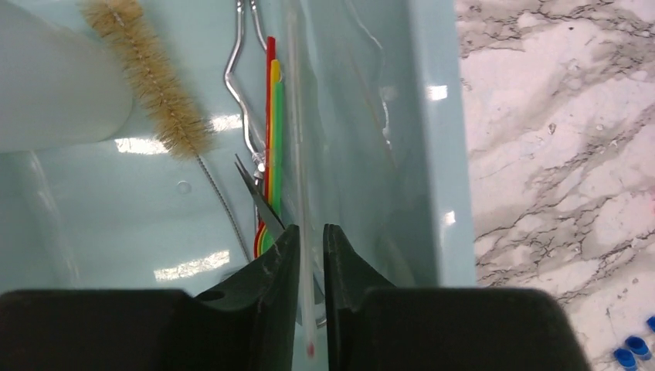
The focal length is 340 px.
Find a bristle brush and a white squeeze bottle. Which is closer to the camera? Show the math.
Bristle brush: at (159, 85), depth ≈ 18.2 cm
White squeeze bottle: at (53, 85), depth ≈ 13.6 cm
Compare the depths: 13.6 < 18.2
Closer: white squeeze bottle
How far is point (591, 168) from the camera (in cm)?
25.8
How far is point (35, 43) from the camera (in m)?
0.122
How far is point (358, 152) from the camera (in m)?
0.219
